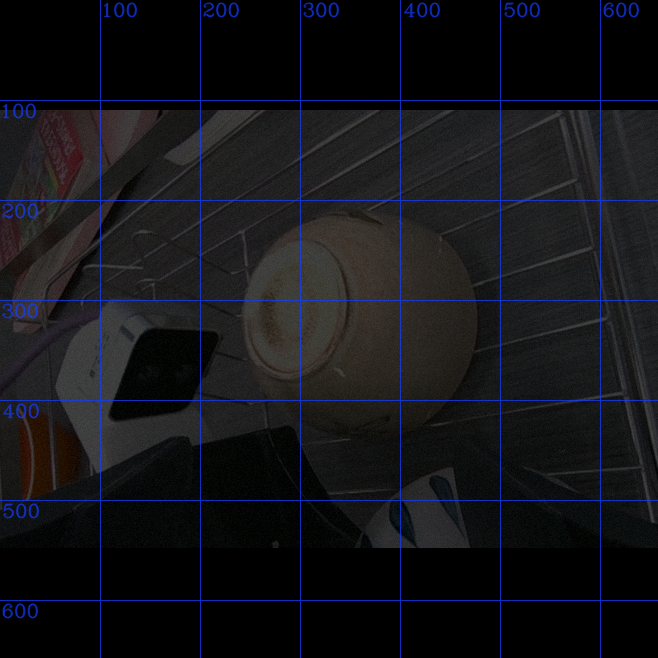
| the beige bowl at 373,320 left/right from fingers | right by 2.0 cm |
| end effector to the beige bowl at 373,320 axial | 5.5 cm |
